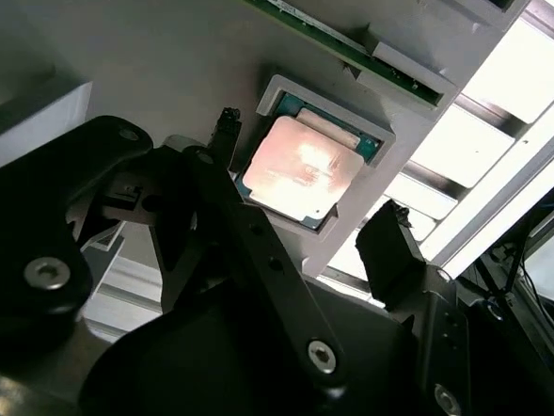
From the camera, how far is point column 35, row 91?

0.138 meters

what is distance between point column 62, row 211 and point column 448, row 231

0.191 meters

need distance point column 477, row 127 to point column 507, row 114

0.014 meters

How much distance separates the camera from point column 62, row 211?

0.072 meters

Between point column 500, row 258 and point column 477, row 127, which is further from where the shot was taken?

point column 500, row 258

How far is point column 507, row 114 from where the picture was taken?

0.167 meters

